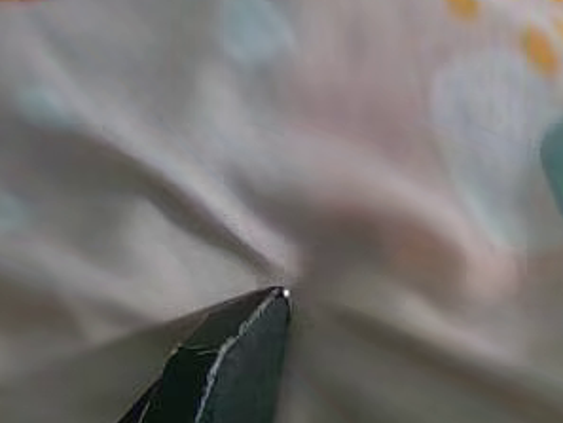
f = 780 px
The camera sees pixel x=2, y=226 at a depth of 10.9 cm.
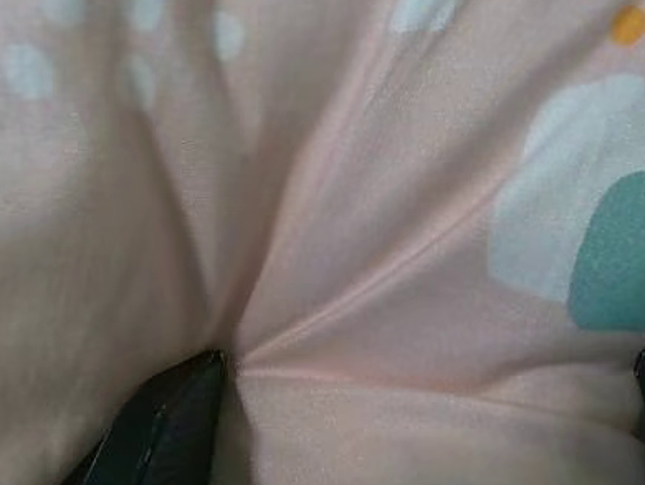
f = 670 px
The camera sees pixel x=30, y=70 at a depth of 8.1 cm.
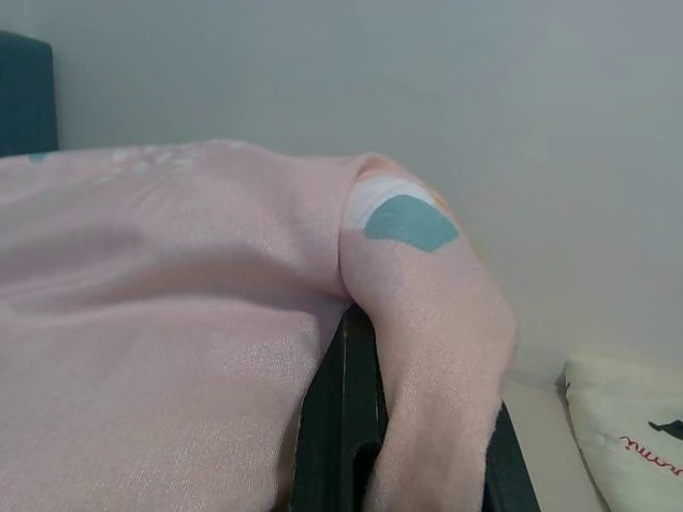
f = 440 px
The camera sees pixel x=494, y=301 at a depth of 8.4 cm.
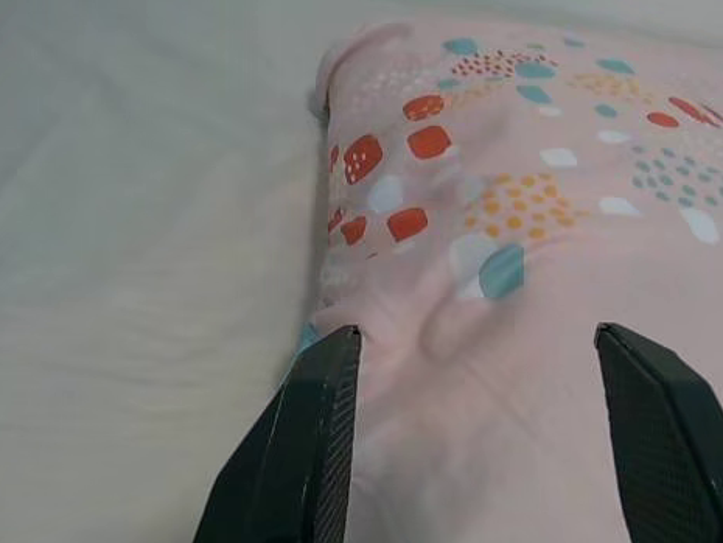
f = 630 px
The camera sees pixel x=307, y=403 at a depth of 8.4 cm.
